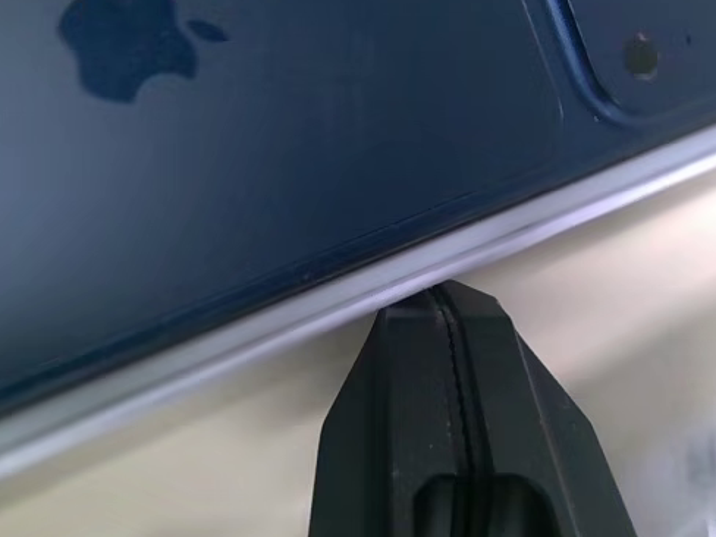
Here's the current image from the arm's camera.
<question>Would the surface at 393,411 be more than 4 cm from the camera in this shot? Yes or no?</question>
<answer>Yes.</answer>
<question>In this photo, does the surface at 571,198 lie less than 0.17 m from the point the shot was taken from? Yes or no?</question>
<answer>Yes.</answer>
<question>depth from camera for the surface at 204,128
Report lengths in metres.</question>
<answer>About 0.07 m.</answer>
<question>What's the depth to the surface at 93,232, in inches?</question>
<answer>About 3 in.</answer>
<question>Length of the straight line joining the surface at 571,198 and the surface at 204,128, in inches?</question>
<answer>About 2 in.</answer>
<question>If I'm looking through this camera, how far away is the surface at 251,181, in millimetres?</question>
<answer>About 75 mm.</answer>
